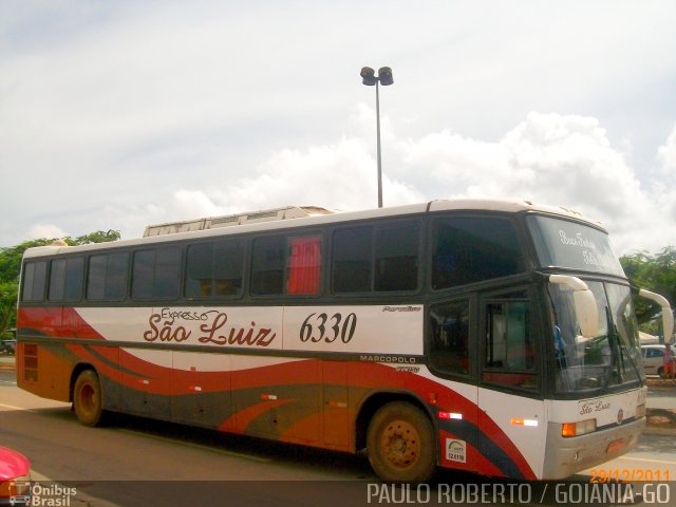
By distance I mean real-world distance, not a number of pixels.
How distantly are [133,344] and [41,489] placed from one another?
4796mm

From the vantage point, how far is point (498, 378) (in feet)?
25.1

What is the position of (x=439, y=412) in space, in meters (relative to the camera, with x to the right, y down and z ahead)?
(1.18, 1.84, 8.07)

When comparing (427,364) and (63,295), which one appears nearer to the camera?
(427,364)

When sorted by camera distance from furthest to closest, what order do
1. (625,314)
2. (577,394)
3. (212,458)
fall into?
(212,458) > (625,314) > (577,394)

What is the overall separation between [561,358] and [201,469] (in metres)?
5.23

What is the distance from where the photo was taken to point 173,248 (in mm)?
11961

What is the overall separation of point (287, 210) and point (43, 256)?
23.3ft

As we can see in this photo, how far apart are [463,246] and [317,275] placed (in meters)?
2.28

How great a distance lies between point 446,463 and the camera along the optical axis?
7.99 metres

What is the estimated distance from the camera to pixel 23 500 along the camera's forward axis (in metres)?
6.06

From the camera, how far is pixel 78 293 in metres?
13.9

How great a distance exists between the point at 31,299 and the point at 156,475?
766 cm

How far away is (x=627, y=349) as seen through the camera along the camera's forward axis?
8.43m

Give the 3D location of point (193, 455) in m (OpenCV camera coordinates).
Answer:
(-2.22, 3.12, 10.73)

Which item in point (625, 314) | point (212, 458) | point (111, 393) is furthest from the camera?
point (111, 393)

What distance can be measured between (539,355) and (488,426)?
101 centimetres

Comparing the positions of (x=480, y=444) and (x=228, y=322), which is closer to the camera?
(x=480, y=444)

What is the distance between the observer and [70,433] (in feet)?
42.0

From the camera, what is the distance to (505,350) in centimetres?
766

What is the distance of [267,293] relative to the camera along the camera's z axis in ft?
33.5

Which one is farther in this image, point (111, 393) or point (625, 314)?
point (111, 393)

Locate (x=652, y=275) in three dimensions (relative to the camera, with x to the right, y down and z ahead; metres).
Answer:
(10.24, 0.71, 22.69)
